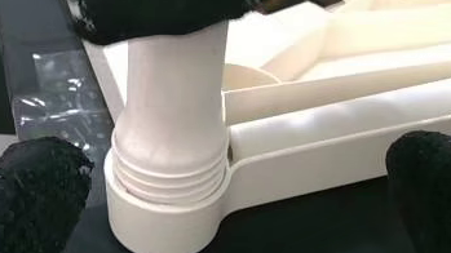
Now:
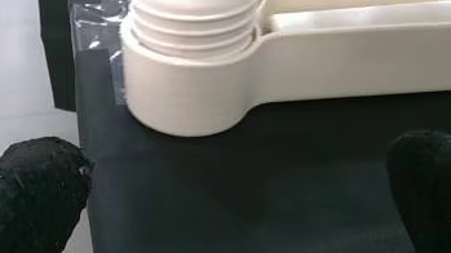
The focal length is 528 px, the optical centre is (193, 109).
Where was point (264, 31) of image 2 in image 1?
[230, 154]
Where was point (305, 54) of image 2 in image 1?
[268, 175]
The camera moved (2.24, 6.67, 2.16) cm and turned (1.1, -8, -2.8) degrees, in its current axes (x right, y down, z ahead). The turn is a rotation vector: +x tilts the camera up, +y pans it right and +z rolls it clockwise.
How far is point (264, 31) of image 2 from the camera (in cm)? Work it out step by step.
In image 1: (230, 154)
Lens distortion: small
With the camera's turn undone = (230, 154) rotated by (-1.1, 8, 2.8) degrees = (303, 169)
Parallax in y = 169 - 31 = 138 px
Pixels from centre = 169 - 109 = 60 px
Depth = (focal length × move down - pixels from centre × move ahead) / parallax = (528 × 6.67 - 60 × 2.16) / 138 = (3521.76 - 129.6) / 138 = 3392.16 / 138 = 24.6 cm
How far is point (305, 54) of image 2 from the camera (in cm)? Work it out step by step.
In image 1: (268, 175)
Lens distortion: small
With the camera's turn undone = (268, 175) rotated by (-1.1, 8, 2.8) degrees = (342, 193)
Parallax in y = 193 - 54 = 139 px
Pixels from centre = 193 - 109 = 84 px
Depth = (focal length × move down - pixels from centre × move ahead) / parallax = (528 × 6.67 - 84 × 2.16) / 139 = (3521.76 - 181.44) / 139 = 3340.32 / 139 = 24.0 cm
